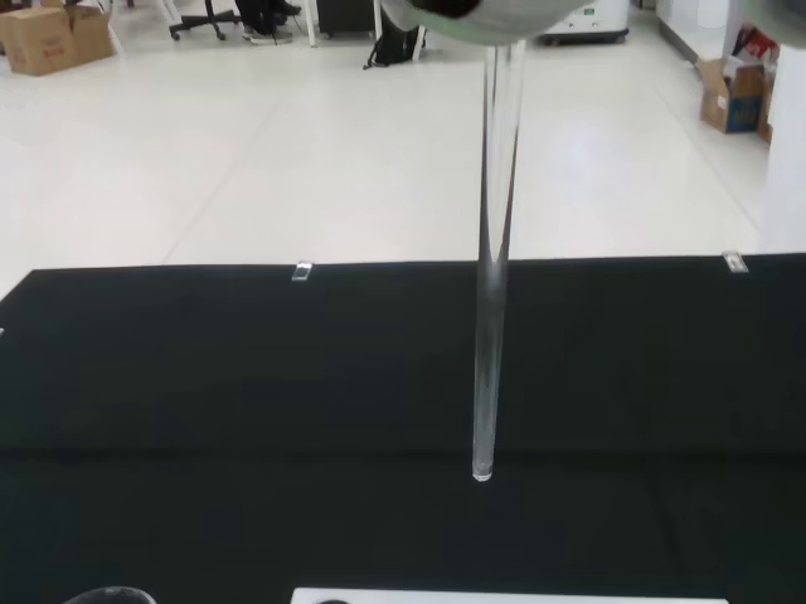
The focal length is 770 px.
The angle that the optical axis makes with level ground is 31 degrees.
